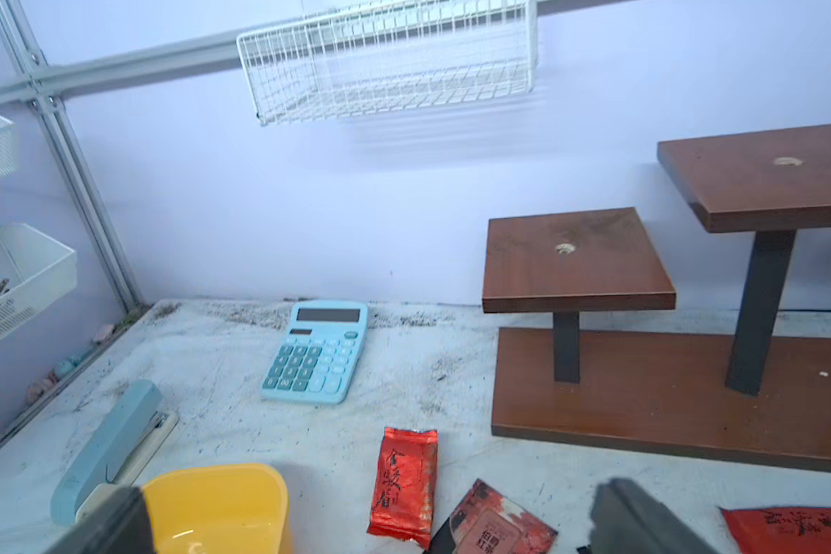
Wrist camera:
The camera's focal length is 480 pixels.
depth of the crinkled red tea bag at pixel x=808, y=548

344mm.

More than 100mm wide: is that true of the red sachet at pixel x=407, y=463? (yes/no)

No.

